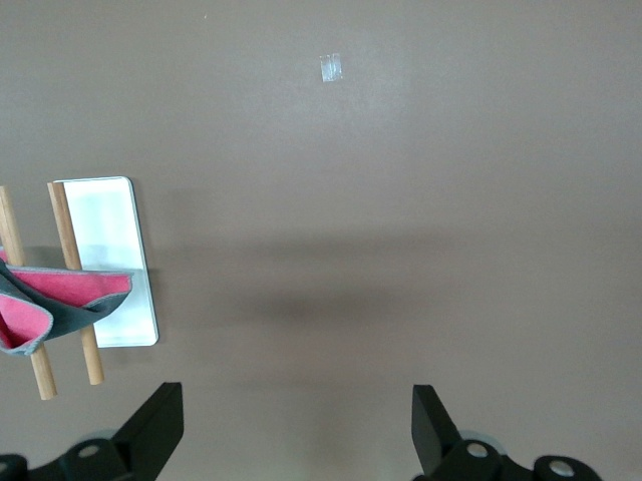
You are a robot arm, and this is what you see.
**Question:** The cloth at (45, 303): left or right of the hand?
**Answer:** Left

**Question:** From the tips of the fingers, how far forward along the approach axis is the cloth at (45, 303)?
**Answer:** Around 23.8 centimeters

